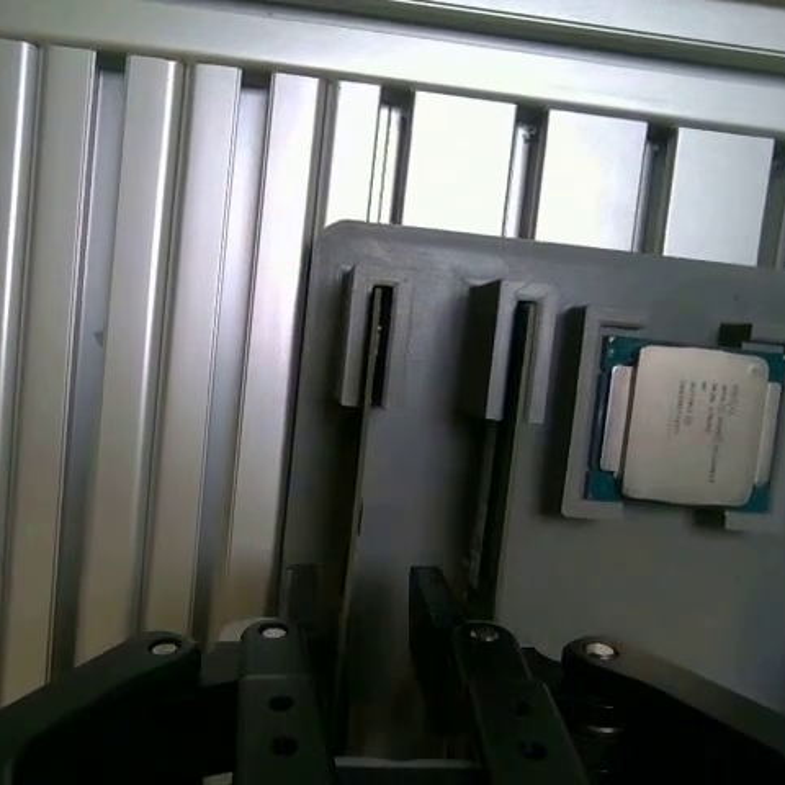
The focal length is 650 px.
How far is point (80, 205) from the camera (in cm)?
18.2
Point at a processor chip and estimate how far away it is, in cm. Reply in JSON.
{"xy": [699, 399], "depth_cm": 17.1}
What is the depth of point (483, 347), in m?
0.17
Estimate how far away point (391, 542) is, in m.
0.18
